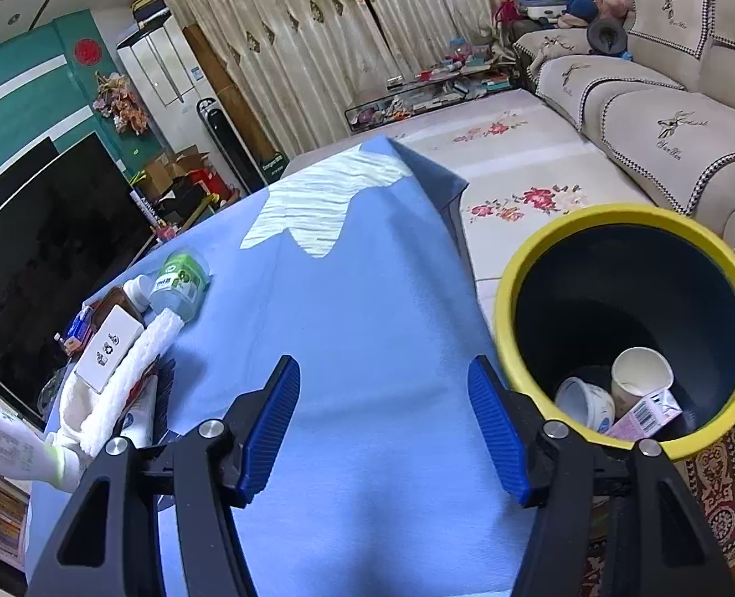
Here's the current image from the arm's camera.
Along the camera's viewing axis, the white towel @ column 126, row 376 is 21.5 cm out.
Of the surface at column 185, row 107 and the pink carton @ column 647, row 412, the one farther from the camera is the surface at column 185, row 107.
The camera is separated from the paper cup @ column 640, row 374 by 29.4 cm.
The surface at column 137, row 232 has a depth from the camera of 180.0 cm.
